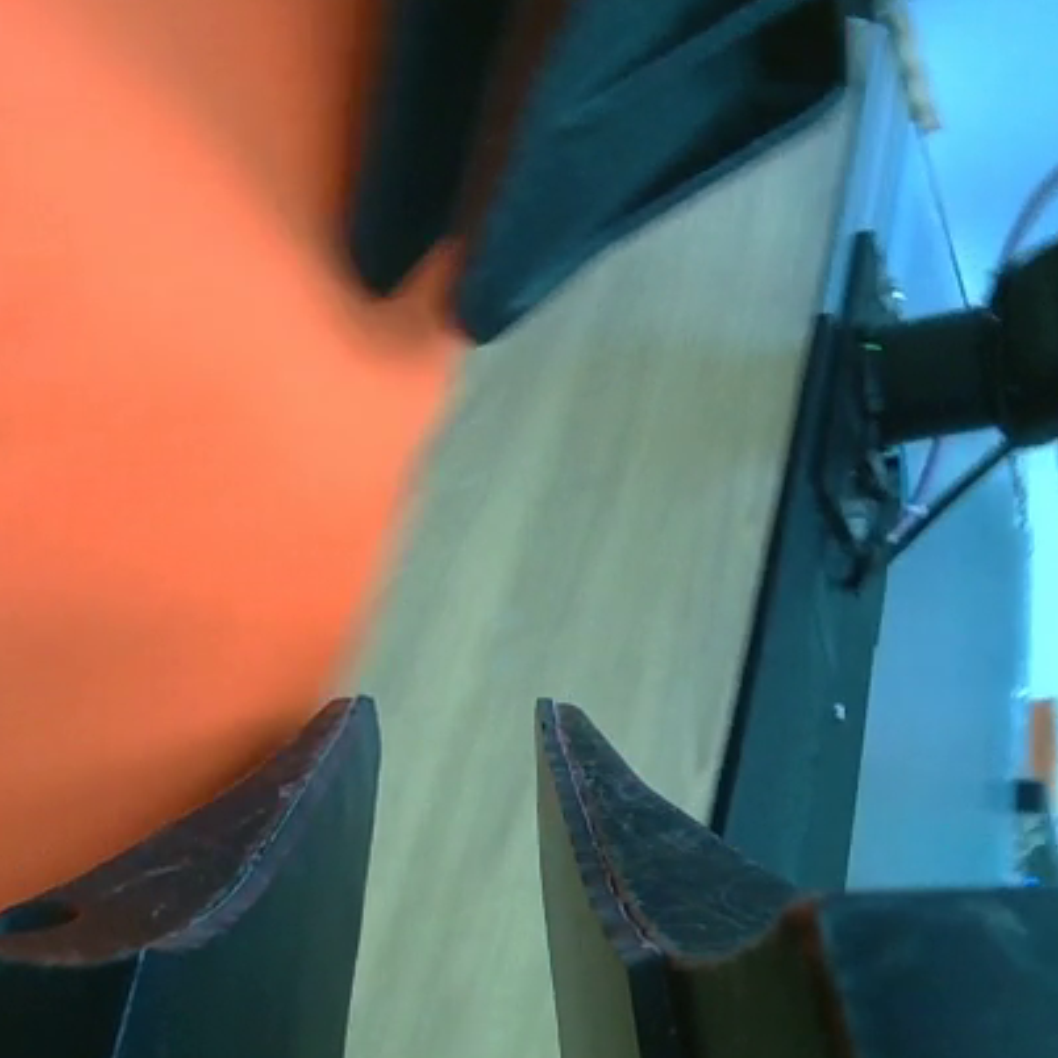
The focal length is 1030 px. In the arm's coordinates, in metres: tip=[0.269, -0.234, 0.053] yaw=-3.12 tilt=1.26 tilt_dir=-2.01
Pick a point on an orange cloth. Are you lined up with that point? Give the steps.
Orange cloth: pixel (32, 419)
Spot straight below the gripper: (258, 723)
Error right in the picture ≈ -0.045 m
Error up in the picture ≈ 0.041 m
Picture right, in the arm's axes = (cos(yaw), sin(yaw)) = (cos(-3.12), sin(-3.12)) = (-1.000, -0.022)
Picture up, in the arm's axes = (-sin(yaw), cos(yaw)) = (0.022, -1.000)
Move = error right · picture right + error up · picture up = -0.045 · (-1.000, -0.022) + 0.041 · (0.022, -1.000) = (0.046, -0.040) m
Target = tip + move = (0.269, -0.234) + (0.046, -0.040) = (0.315, -0.274) m
Distance to move = √(0.046² + (-0.040)²) = 0.061 m
Lined up (within 0.02 m)? 0.061 ≥ 0.02, so no
